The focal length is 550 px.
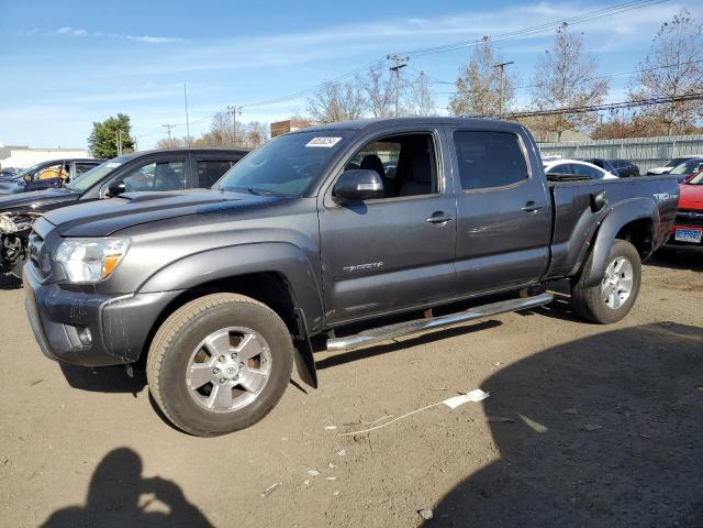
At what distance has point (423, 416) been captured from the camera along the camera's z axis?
366cm

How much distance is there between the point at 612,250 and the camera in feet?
17.8

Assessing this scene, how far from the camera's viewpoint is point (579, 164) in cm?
1444

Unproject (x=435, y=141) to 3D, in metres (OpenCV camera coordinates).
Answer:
(0.66, -0.96, 4.34)

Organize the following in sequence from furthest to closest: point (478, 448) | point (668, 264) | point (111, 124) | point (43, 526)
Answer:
point (111, 124), point (668, 264), point (478, 448), point (43, 526)

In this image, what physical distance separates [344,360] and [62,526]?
8.06 feet

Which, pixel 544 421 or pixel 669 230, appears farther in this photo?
pixel 669 230

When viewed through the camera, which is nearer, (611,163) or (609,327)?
(609,327)

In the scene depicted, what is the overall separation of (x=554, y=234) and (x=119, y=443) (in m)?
3.78

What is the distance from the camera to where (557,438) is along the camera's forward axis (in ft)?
11.0

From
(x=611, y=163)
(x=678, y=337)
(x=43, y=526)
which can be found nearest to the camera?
(x=43, y=526)

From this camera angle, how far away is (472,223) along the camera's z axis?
4.32 metres

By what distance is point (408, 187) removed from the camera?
461 centimetres

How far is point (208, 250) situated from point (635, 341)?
13.1ft

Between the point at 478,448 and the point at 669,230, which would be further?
the point at 669,230

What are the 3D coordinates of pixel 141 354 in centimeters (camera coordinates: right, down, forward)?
(-127, 55, 336)

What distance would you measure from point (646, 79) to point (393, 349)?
128 feet

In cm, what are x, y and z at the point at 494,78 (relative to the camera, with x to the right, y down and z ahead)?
(1010, -1304, 3906)

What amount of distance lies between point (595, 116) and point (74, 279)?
41999 mm

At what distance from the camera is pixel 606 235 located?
5203mm

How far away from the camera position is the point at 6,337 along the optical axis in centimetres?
537

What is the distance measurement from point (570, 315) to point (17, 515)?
515 centimetres

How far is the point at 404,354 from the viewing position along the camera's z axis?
4.75 metres
